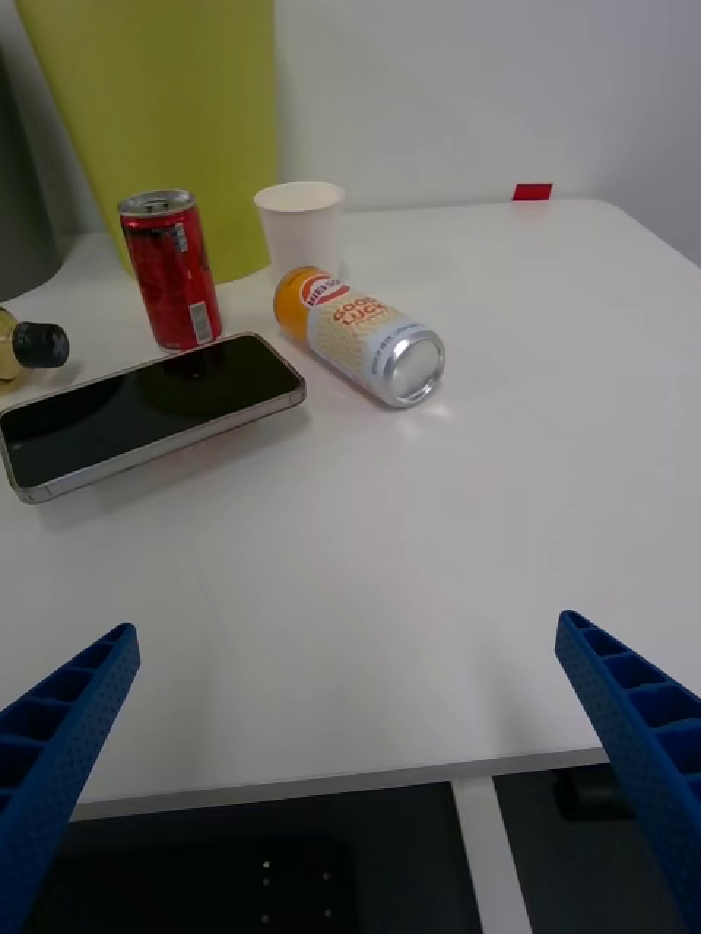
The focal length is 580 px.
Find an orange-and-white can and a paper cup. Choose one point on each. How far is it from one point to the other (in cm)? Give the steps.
Orange-and-white can: at (390, 355), depth ~ 33.9 cm
Paper cup: at (295, 225), depth ~ 43.3 cm
Offset in the image plane ~ 13.5 cm
Depth offset = 43.3 - 33.9 = 9.4 cm
Straight-line distance = sqrt(offset in the image plane**2 + depth offset**2) = sqrt(13.5**2 + 9.4**2) = 16.5 cm
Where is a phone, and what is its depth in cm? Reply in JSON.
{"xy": [44, 448], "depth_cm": 30.5}
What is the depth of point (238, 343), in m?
0.37
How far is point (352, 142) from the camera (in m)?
0.61
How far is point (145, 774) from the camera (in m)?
0.21
